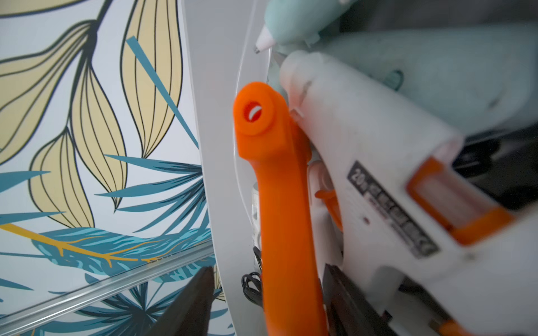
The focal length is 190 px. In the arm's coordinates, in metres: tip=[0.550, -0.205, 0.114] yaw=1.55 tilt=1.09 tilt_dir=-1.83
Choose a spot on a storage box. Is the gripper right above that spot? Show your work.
Storage box: pixel (217, 87)
Going straight down, the gripper lands at: (311, 254)
Error right in the image ≈ -0.152 m
Error up in the image ≈ 0.100 m
Image right, in the arm's axes = (cos(yaw), sin(yaw)) = (cos(1.55), sin(1.55)) = (0.021, 1.000)
Image up, in the arm's axes = (-sin(yaw), cos(yaw)) = (-1.000, 0.021)
Move = error right · image right + error up · image up = -0.152 · (0.021, 1.000) + 0.100 · (-1.000, 0.021) = (-0.103, -0.150) m
New position = tip + move = (0.550, -0.205) + (-0.103, -0.150) = (0.447, -0.355) m
Length of the move = √((-0.103)² + (-0.150)²) = 0.182 m
Lined up (within 0.02 m)? 0.182 ≥ 0.02, so no
